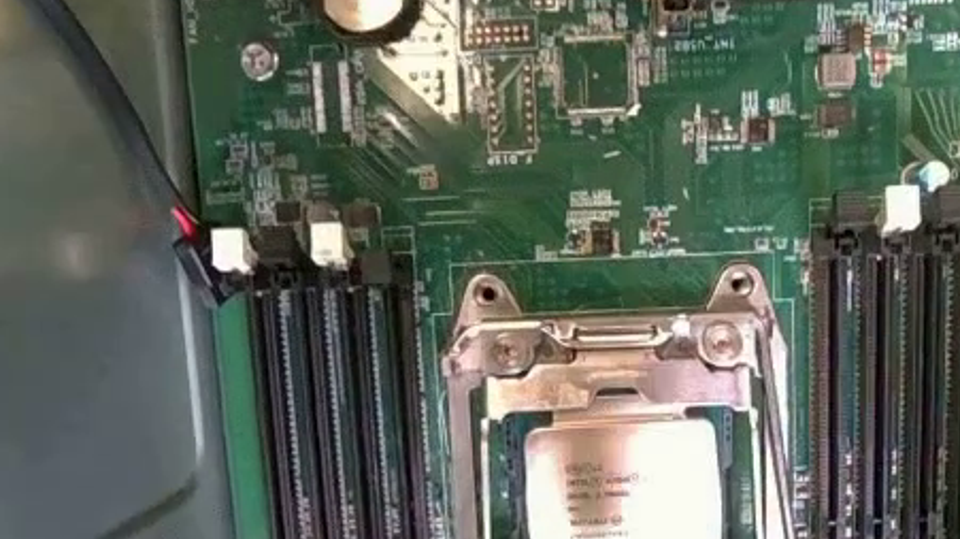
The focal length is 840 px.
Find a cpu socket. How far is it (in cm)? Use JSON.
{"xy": [620, 437], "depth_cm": 18.3}
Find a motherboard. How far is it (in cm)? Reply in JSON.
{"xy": [818, 324], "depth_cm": 18.4}
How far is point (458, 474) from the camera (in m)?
0.191
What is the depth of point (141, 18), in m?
0.168
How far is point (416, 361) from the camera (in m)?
0.187
